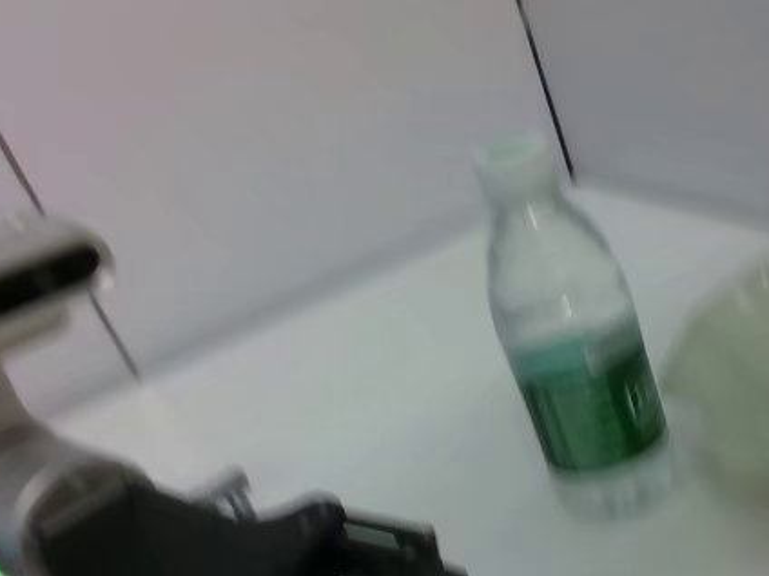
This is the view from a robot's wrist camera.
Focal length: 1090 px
**Question:** What's the physical length of the bottle at <561, 297>?
**Answer:** I'd say 17.3 cm.

**Question:** For my lab report, what is the width of the bottle at <561, 297>?
**Answer:** Around 5.6 cm across.

**Question:** depth from camera for the bottle at <561, 297>
**Answer:** Its depth is about 43.9 cm.

